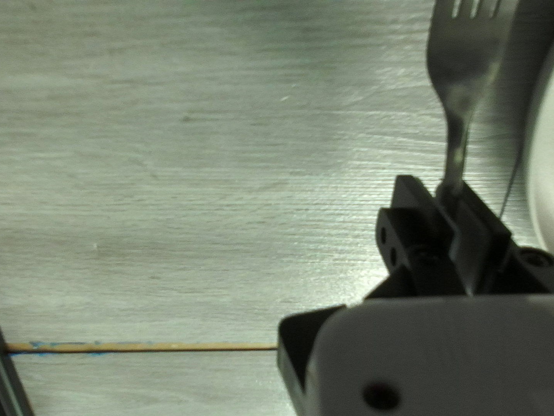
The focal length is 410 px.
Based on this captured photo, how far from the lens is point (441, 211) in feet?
0.43

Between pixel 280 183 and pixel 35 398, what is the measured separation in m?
0.23

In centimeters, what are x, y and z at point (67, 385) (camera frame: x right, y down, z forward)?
(-14.2, 12.1, 27.8)

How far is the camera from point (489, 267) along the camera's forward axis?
0.404 ft

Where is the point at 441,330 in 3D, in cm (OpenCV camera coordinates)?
(3.0, 2.2, 7.6)

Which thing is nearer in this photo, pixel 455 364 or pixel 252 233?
pixel 455 364

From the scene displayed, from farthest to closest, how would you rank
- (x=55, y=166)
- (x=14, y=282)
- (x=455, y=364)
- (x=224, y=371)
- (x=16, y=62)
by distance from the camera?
(x=224, y=371) > (x=14, y=282) > (x=55, y=166) > (x=16, y=62) > (x=455, y=364)

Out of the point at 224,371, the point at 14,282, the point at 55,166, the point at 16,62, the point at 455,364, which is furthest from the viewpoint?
the point at 224,371

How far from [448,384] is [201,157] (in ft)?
0.53

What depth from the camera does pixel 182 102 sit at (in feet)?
0.63

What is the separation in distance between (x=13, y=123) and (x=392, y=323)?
19.6cm

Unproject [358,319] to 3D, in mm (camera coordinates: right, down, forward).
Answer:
(15, 21, 78)

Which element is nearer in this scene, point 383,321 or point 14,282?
point 383,321

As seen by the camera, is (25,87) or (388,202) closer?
(25,87)

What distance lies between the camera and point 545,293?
103 mm

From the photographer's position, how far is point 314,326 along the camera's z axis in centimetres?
9.8

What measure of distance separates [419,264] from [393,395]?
5.2 centimetres

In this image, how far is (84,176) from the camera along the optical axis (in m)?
0.21

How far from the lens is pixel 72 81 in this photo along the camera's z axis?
18.5 centimetres

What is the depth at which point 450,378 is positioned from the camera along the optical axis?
0.07 metres

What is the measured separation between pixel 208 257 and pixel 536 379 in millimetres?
185

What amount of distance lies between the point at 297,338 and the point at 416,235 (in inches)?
2.10

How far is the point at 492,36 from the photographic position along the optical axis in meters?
0.12
